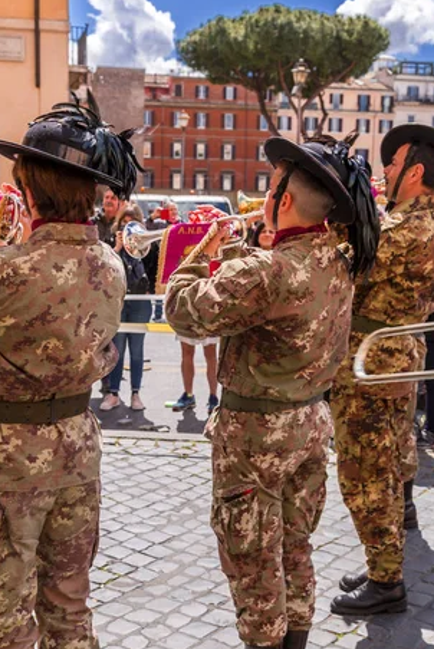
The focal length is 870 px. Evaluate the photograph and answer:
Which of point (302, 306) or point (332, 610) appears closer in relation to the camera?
point (302, 306)

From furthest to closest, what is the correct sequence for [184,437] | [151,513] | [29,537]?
1. [184,437]
2. [151,513]
3. [29,537]

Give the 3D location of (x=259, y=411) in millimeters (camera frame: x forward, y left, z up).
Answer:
(3235, -158, -323)

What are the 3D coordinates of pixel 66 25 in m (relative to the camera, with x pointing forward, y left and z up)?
(17.14, 2.92, 5.81)

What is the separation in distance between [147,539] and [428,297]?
7.11 feet

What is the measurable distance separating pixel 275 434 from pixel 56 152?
1283mm

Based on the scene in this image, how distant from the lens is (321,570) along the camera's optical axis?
15.7 feet

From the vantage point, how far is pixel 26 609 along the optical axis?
276cm

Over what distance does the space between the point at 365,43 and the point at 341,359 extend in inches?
1976

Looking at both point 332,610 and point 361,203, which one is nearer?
point 361,203

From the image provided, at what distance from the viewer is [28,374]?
2707 millimetres

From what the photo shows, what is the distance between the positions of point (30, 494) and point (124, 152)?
118 cm

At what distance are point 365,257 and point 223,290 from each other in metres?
0.68

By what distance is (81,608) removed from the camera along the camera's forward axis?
290cm

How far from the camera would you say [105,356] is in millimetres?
2968

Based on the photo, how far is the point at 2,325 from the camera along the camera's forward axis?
2.65m

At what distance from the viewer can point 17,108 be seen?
17.4 m

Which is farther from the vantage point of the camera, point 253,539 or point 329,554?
point 329,554

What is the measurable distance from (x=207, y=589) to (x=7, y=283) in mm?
2474

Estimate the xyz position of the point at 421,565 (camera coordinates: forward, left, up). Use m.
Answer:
(4.94, -1.17, -1.37)

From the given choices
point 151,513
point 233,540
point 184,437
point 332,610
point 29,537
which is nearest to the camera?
point 29,537

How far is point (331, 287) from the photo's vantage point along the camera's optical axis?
3234mm

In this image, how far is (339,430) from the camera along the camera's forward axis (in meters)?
4.38
